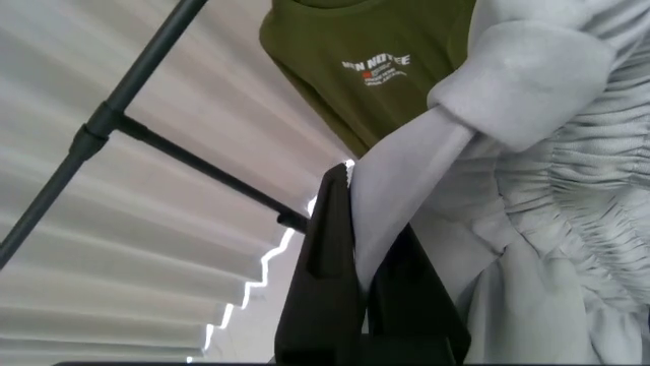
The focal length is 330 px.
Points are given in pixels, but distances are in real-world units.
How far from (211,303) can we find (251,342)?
288 millimetres

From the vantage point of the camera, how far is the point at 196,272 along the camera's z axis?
5.048 ft

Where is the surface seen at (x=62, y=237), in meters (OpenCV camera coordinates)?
(-0.922, 0.181, 1.142)

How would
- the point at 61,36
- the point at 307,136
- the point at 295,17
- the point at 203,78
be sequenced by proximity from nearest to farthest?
the point at 295,17 → the point at 61,36 → the point at 203,78 → the point at 307,136

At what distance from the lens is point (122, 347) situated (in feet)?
4.912

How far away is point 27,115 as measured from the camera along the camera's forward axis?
92.0 cm

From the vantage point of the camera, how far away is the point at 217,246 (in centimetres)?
153.4

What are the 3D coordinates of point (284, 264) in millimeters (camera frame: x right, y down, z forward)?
(-194, 404, 1676)

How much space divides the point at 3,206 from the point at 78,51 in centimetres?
54.7

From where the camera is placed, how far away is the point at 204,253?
1.510m

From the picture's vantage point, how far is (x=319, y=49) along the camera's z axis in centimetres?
60.7

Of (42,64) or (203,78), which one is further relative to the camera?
(203,78)

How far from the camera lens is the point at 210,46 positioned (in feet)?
3.553

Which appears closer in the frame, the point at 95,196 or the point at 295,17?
the point at 295,17

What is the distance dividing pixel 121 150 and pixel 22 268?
53.7 centimetres

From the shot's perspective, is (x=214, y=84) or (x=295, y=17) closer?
(x=295, y=17)

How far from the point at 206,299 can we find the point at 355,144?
1235mm

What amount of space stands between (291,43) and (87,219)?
1037mm

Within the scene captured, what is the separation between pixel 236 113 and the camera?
1.251 m

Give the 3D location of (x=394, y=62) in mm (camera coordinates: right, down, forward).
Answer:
(132, -227, 598)

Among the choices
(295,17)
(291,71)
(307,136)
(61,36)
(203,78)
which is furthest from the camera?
(307,136)

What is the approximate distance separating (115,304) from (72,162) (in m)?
1.214

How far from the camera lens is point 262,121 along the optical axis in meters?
1.323
